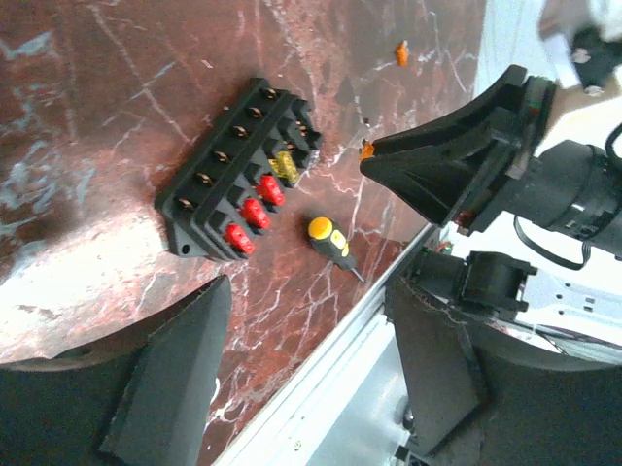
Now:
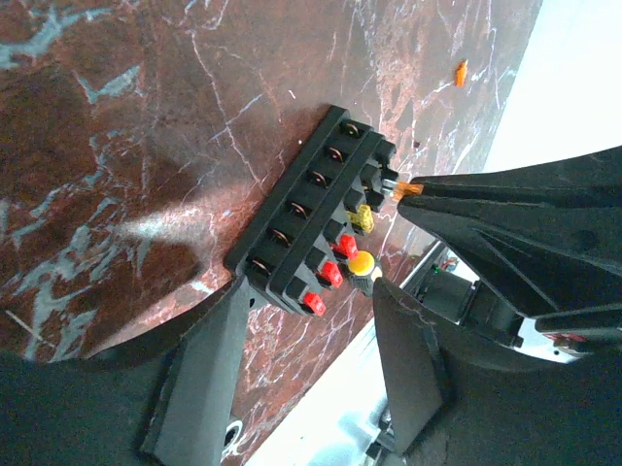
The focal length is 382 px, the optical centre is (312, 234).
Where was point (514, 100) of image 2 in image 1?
[482, 83]
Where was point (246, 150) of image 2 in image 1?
[169, 111]
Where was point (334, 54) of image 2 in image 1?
[245, 30]
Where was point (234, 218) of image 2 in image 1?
[169, 173]
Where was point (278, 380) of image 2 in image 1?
[257, 347]
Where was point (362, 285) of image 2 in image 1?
[327, 251]
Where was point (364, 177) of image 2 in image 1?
[281, 128]
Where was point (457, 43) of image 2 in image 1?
[388, 24]
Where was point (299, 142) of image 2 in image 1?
[226, 108]
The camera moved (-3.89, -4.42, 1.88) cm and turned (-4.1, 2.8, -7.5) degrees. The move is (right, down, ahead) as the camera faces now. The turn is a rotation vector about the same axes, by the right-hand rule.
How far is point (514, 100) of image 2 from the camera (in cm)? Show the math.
In image 1: (482, 83)
Lens distortion: small
Corrected for the turn = (482, 83) rotated by (4.1, -2.8, 7.5) degrees = (485, 77)
Parallax in x = 485 − 514 = -29 px
Pixels from centre = 485 − 312 = 173 px
Depth = (focal length × move right − pixels from centre × move ahead) ÷ parallax = (382 × (-3.89) − 173 × 1.88) ÷ (-29) = (-1485.98 − 325.24) ÷ (-29) = -1811.22 ÷ (-29) = 62.5 cm
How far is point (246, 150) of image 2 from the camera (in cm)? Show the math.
In image 1: (169, 111)
Lens distortion: small
Corrected for the turn = (169, 111) rotated by (4.1, -2.8, 7.5) degrees = (163, 57)
Parallax in y = 57 − 150 = -93 px
Pixels from centre = 57 − 234 = -177 px
Depth = (focal length × move down − pixels from centre × move ahead) ÷ parallax = (382 × (-4.42) − (-177) × 1.88) ÷ (-93) = (-1688.44 − (-332.76)) ÷ (-93) = -1355.68 ÷ (-93) = 14.6 cm
